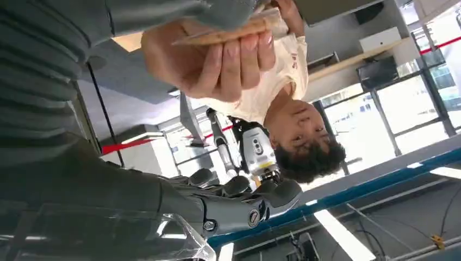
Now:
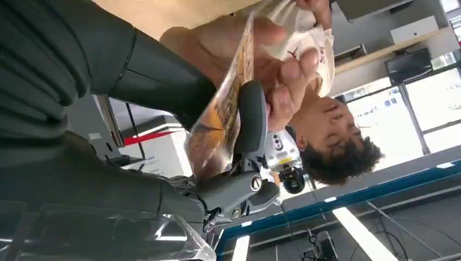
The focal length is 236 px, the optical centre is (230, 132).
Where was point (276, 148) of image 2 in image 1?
[257, 152]
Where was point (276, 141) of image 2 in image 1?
[257, 146]
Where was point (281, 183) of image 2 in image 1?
hidden
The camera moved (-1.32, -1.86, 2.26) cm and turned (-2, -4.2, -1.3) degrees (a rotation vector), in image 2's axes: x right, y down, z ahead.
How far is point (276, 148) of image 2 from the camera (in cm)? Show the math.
In image 1: (257, 152)
Lens distortion: small
Without the rotation = (257, 152) rotated by (2, 4.2, 1.3) degrees = (274, 145)
Disparity in y = 145 - 148 = -3 px, too small to triangulate
Estimated depth: about 186.7 cm
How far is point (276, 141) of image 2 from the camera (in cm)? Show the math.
In image 1: (257, 146)
Lens distortion: small
Without the rotation = (257, 146) rotated by (2, 4.2, 1.3) degrees = (274, 139)
Disparity in x = 274 - 276 = -2 px, too small to triangulate
Estimated depth: about 187.1 cm
